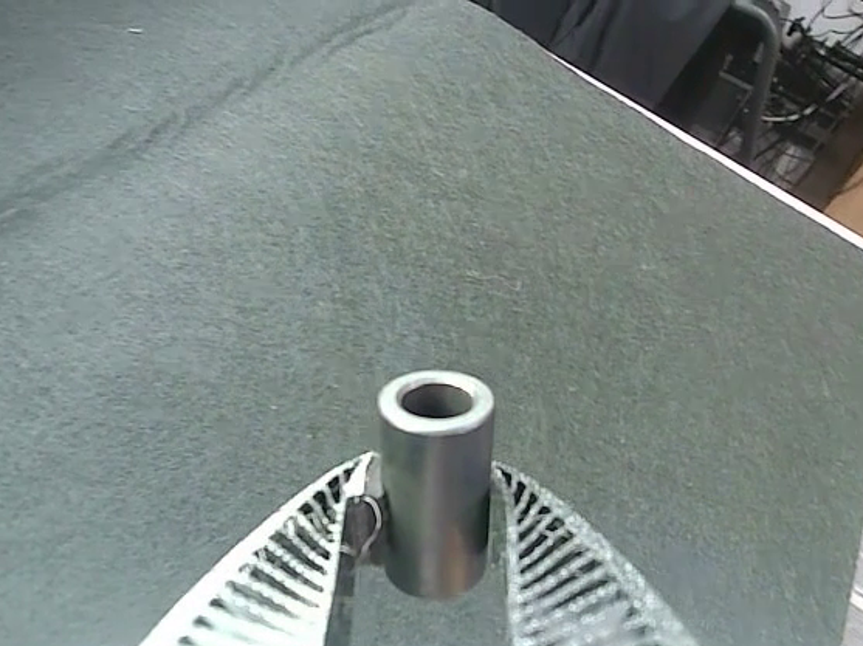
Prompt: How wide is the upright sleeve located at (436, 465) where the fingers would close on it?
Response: 1.7 centimetres

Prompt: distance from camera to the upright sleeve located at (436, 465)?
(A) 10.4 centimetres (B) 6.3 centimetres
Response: (A)

